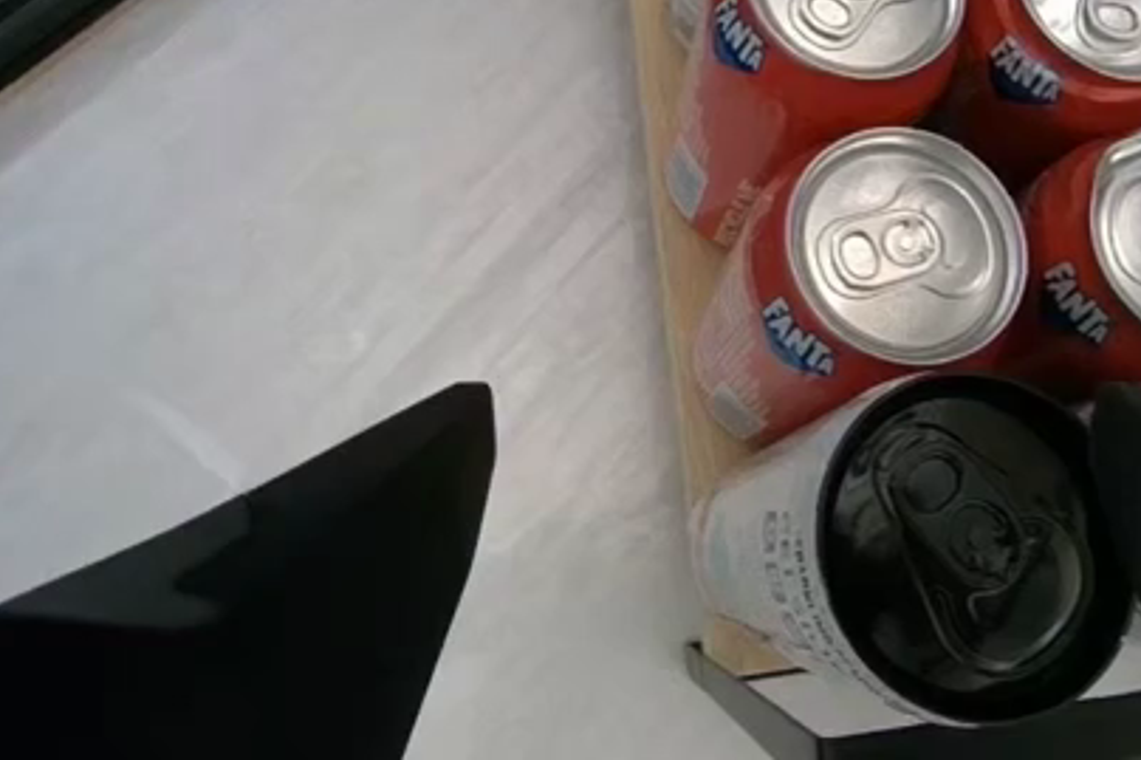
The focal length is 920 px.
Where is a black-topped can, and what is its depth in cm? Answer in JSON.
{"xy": [902, 546], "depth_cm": 14.5}
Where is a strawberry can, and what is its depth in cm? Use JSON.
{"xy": [871, 278], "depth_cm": 19.3}
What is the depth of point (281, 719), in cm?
6.4
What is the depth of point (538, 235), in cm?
35.5
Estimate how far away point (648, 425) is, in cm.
33.9
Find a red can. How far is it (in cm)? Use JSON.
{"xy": [826, 43], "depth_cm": 21.0}
